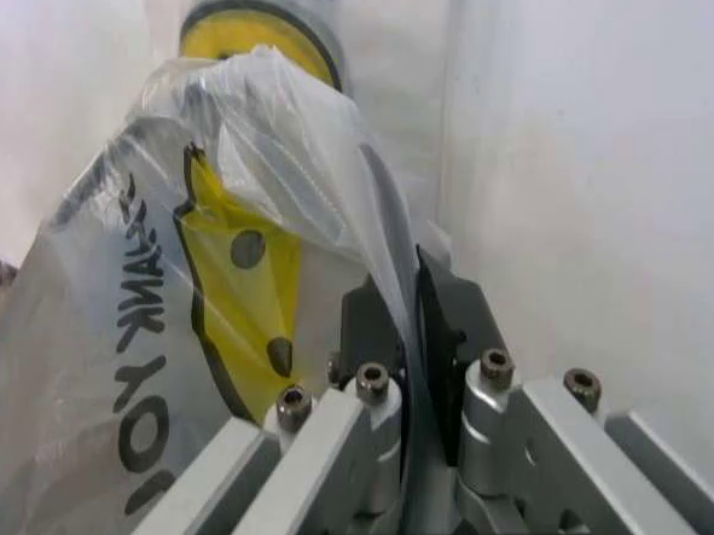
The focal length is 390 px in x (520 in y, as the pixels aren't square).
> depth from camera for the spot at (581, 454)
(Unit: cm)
Close to 6.6 centimetres.
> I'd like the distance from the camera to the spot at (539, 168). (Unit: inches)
I'd estimate 12.3 inches.
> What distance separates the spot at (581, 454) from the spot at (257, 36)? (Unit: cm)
Close to 32.6 centimetres.
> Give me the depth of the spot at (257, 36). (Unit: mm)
Around 320 millimetres.
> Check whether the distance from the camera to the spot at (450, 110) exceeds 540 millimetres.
nope
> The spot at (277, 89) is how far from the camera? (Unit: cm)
Around 14.3 centimetres.
